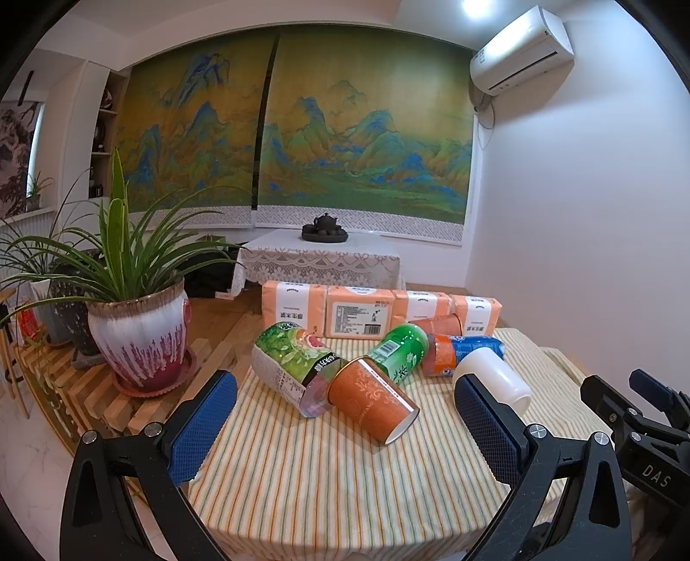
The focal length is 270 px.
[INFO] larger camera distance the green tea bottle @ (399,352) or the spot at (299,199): The spot at (299,199)
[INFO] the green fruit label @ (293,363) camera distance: 26.7 cm
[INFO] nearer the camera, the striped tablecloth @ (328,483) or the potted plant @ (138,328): The striped tablecloth
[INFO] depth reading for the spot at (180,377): 31.9 cm
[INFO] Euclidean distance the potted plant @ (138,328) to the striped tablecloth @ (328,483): 26.1 cm
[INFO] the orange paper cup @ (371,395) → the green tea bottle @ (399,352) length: 9.7 cm
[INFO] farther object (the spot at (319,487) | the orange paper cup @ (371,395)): The orange paper cup @ (371,395)
